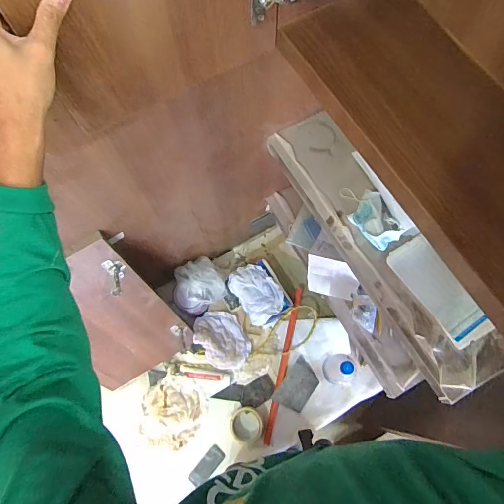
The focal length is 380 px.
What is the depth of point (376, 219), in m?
0.74
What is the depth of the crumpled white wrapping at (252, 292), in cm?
117.8
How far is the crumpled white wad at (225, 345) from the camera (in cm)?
114.6
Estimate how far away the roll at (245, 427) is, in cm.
108.8
